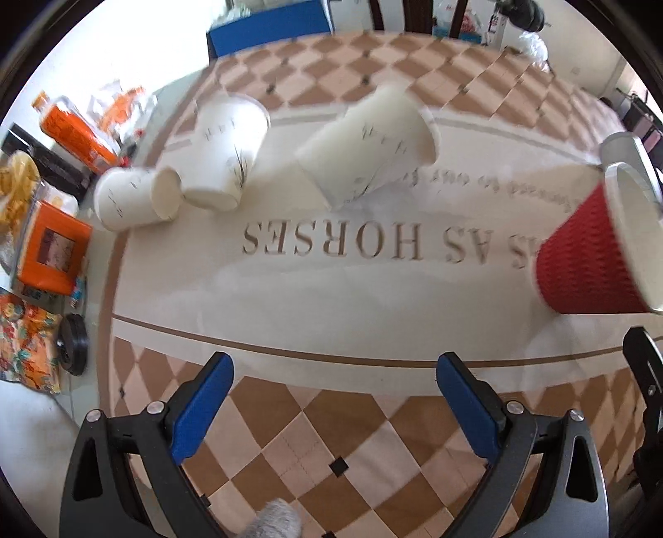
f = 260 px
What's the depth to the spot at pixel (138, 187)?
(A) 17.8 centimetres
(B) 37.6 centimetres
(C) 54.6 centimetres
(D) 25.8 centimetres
A
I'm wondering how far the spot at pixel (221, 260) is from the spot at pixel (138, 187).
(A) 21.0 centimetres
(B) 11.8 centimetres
B
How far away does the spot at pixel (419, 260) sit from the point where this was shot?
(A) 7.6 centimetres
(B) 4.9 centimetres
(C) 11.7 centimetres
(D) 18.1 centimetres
D
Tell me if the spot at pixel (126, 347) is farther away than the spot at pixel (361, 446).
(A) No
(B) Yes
B
